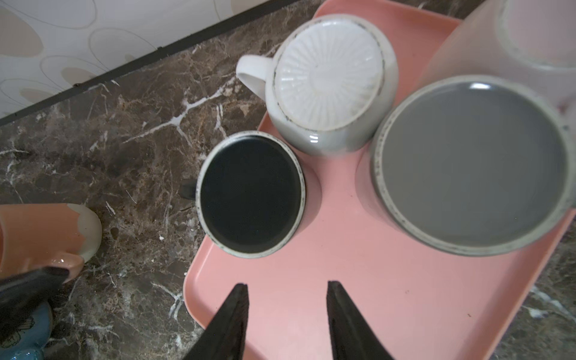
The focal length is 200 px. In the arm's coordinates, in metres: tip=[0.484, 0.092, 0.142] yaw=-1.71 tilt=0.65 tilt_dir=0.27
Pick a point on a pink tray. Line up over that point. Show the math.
Pink tray: pixel (439, 303)
Spot straight below the gripper: (319, 243)
Offset right in the picture ≈ 0.105 m
Offset up in the picture ≈ -0.045 m
Picture right, in the arm's axes = (cos(yaw), sin(yaw)) = (cos(-1.71), sin(-1.71)) = (-0.139, -0.990)
Picture up, in the arm's axes = (-sin(yaw), cos(yaw)) = (0.990, -0.139)
Move = offset right * picture right + offset up * picture up = 0.105 * (-0.139, -0.990) + (-0.045) * (0.990, -0.139) = (-0.059, -0.098) m
Goal = tip + move = (0.484, 0.092) + (-0.059, -0.098) = (0.425, -0.006) m
Length of the move = sqrt((-0.059)^2 + (-0.098)^2) = 0.114 m
Lined up already (within 0.02 m)? 0.114 >= 0.02, so no
